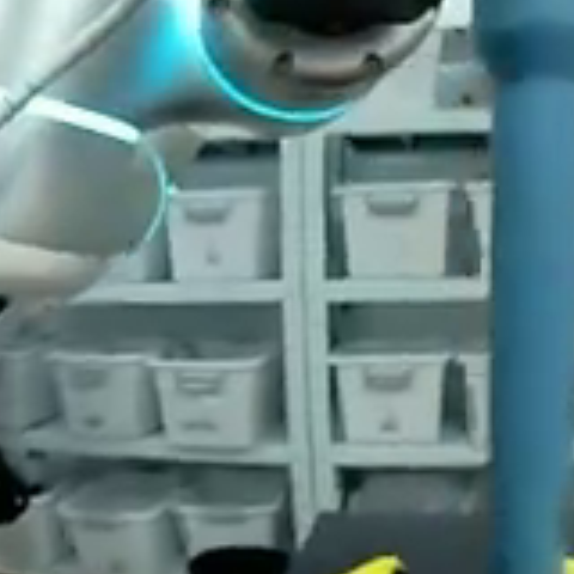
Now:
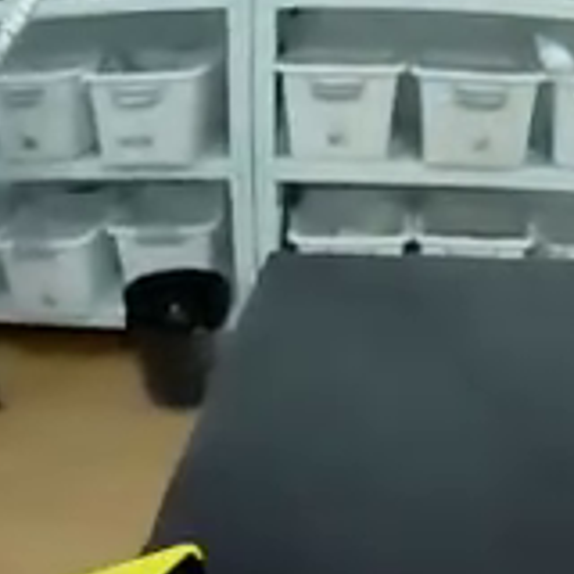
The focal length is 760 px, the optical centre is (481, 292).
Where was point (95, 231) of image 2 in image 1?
[160, 507]
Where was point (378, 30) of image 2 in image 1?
[423, 322]
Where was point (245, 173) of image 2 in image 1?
[304, 458]
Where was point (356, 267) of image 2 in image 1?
[398, 523]
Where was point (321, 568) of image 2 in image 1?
out of view
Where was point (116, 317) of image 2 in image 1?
out of view
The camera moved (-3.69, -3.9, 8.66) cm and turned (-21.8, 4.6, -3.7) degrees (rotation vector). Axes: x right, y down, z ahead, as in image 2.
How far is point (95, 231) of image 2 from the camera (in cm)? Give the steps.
Same point in image 1: (160, 507)
Lens distortion: too large to triangulate
Depth by eye: about 179.7 cm
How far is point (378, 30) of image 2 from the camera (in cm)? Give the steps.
Same point in image 1: (423, 322)
Lens distortion: too large to triangulate
Depth by eye: about 198.5 cm
